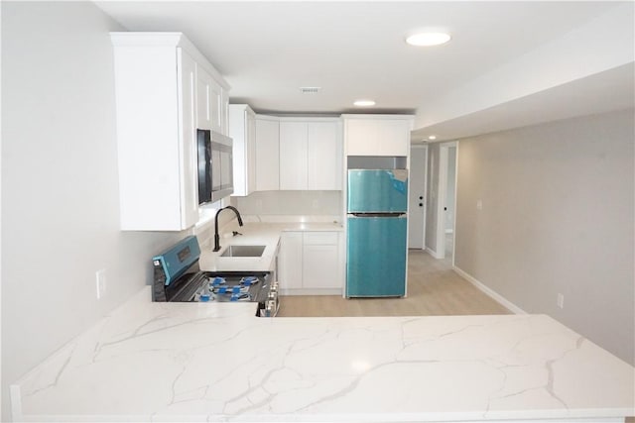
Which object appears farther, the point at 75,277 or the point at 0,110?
the point at 75,277

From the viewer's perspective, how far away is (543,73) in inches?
83.4

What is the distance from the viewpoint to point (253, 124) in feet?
14.7

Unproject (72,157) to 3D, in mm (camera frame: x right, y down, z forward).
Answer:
(-867, -194, 1516)

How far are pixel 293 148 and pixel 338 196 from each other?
91 cm

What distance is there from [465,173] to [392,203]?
1.69m

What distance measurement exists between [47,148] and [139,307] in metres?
0.95

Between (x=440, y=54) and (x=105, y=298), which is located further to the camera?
(x=440, y=54)

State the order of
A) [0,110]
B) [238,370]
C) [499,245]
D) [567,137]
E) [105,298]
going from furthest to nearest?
[499,245] → [567,137] → [105,298] → [238,370] → [0,110]

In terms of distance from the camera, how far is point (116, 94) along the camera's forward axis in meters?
1.80

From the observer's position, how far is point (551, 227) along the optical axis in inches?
152

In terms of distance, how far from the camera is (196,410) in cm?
123

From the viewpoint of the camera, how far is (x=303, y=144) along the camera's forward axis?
5035mm

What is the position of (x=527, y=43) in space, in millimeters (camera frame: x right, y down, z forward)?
(1029, -827, 2096)

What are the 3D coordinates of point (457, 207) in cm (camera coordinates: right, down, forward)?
(201, -6, 611)

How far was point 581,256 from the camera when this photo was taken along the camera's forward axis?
3.44 m

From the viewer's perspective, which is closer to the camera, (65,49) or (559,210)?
(65,49)

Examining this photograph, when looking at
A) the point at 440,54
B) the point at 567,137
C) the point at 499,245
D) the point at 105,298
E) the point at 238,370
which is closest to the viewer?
the point at 238,370

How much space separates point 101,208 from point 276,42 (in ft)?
3.72

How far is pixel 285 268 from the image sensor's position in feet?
16.1

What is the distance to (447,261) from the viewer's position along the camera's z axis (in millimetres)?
6859

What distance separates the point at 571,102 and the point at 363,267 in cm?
278

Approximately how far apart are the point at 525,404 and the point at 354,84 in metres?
2.47
